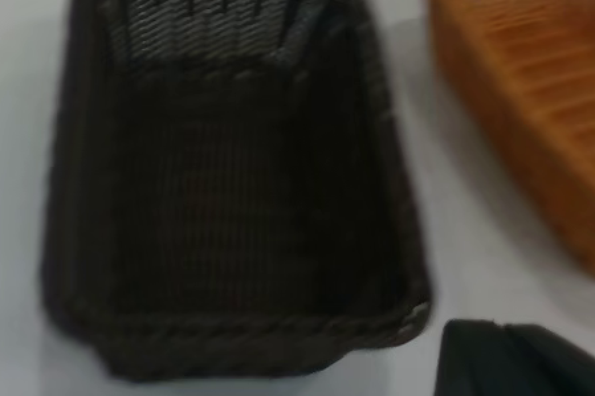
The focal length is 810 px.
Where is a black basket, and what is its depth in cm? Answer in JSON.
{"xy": [224, 188], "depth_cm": 56.2}
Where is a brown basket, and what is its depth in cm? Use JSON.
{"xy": [542, 43], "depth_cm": 67.8}
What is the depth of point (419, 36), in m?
0.689
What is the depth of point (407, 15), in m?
0.707
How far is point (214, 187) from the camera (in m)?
0.563
